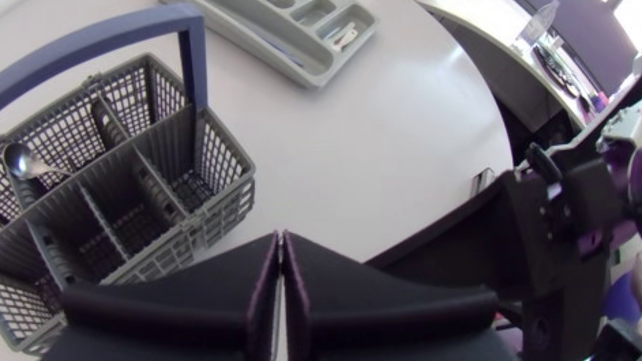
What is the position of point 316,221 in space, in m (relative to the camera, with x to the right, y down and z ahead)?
(-0.004, 0.046, 0.344)

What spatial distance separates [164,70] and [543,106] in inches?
96.73

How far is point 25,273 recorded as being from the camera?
167 millimetres

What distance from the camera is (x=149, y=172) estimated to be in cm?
19.6

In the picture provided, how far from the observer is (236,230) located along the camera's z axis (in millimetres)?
305

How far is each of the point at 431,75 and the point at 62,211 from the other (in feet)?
2.08

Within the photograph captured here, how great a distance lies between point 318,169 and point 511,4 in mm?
1974

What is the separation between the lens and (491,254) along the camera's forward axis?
0.341 feet

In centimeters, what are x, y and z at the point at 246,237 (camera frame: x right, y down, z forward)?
(-7.6, 5.9, 30.7)

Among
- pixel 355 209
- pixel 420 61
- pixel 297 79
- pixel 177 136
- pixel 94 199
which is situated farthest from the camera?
pixel 420 61

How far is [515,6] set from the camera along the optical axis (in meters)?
1.50

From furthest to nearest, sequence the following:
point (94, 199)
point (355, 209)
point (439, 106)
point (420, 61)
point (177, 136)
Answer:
point (420, 61), point (439, 106), point (355, 209), point (177, 136), point (94, 199)

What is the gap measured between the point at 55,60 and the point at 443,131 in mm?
533

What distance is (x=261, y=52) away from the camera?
0.41 metres

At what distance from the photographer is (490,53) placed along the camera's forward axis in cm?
178.8

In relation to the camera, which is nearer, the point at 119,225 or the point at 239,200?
the point at 239,200

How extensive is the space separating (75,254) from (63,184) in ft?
0.27

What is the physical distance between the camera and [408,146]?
0.45 m

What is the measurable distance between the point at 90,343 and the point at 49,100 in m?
0.41

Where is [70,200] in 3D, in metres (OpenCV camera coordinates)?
(-0.178, 0.018, 0.169)

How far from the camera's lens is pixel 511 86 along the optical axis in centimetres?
187.2

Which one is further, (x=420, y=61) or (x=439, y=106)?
(x=420, y=61)

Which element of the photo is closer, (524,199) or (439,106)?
(524,199)
